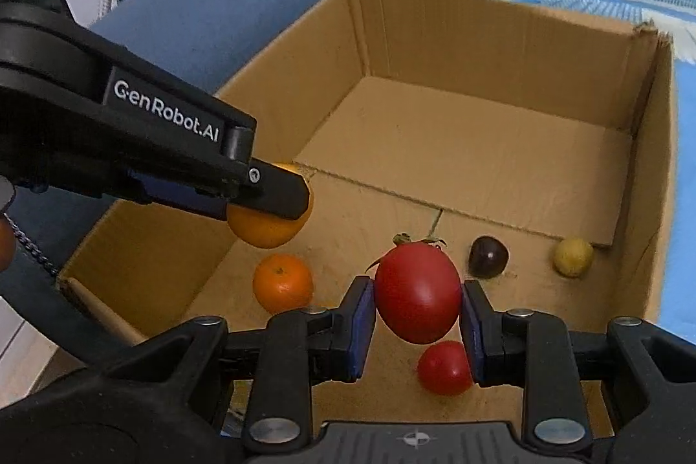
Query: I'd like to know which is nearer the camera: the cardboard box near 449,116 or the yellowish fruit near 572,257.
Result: The yellowish fruit.
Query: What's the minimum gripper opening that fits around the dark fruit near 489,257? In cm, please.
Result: 2.6 centimeters.
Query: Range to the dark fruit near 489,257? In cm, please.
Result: 29.8 centimeters.
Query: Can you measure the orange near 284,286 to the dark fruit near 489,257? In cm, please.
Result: 12.7 centimeters.
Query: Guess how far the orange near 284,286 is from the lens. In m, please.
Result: 0.282 meters.
